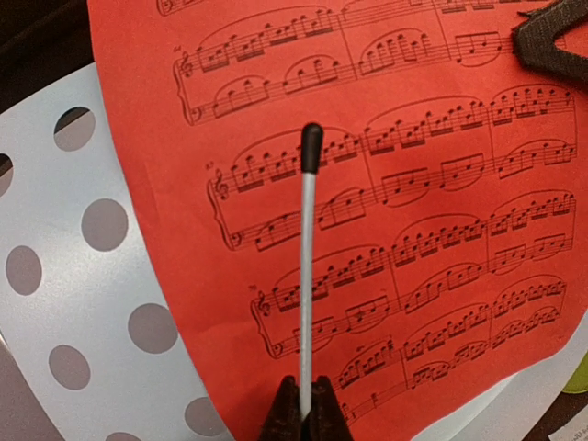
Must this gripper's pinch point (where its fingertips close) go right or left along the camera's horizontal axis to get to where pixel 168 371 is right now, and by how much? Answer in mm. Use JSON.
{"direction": "left", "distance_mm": 60}

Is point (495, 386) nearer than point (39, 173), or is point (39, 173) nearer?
point (39, 173)

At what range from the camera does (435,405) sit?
14.1 centimetres

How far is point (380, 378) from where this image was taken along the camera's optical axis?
0.14 m

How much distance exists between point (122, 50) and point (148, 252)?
87 mm

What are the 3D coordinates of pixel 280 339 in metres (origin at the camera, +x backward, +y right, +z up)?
(-0.123, -0.009, -0.045)

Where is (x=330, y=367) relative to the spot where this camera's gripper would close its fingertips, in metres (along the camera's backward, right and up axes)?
(-0.036, 0.012, -0.008)

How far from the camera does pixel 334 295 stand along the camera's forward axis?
12.5 centimetres

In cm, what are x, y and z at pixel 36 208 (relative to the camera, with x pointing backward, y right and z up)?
(-10.6, -12.2, 1.0)

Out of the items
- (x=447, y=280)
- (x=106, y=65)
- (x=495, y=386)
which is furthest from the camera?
(x=495, y=386)

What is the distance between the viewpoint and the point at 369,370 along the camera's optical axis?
0.13 meters

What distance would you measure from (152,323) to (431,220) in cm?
12.8

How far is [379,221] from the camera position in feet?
0.41

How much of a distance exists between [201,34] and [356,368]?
160 mm

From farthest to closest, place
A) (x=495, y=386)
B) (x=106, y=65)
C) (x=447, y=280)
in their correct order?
(x=495, y=386), (x=447, y=280), (x=106, y=65)

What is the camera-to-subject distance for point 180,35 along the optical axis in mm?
103

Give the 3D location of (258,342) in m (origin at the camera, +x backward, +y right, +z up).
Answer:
(-0.121, -0.018, -0.046)

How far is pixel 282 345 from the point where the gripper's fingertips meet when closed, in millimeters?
32

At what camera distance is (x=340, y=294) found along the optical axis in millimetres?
126

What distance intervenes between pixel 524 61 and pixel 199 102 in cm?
12.6

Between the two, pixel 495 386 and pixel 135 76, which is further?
pixel 495 386

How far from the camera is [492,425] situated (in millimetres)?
135

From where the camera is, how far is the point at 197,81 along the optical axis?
107 millimetres

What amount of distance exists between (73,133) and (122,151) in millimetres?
32

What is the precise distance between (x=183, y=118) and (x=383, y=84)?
7.8cm

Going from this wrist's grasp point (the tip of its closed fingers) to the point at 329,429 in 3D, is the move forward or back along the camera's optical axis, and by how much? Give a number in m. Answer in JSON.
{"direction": "back", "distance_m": 0.030}
